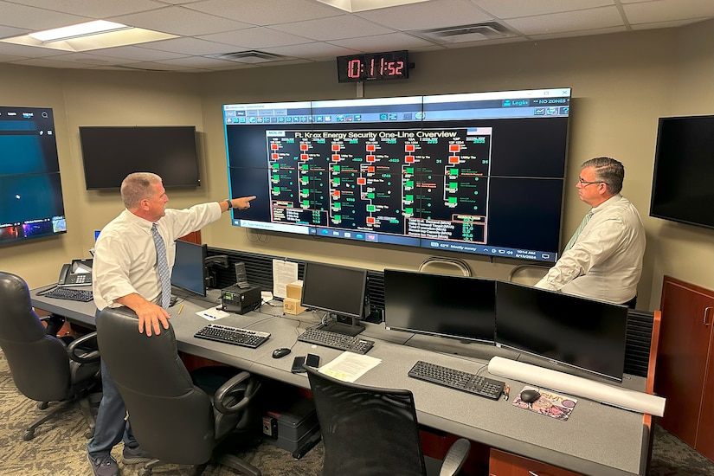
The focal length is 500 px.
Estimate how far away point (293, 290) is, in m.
3.07
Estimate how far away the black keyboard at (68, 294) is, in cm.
343.6
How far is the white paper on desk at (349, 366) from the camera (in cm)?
235.5
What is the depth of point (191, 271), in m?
3.27
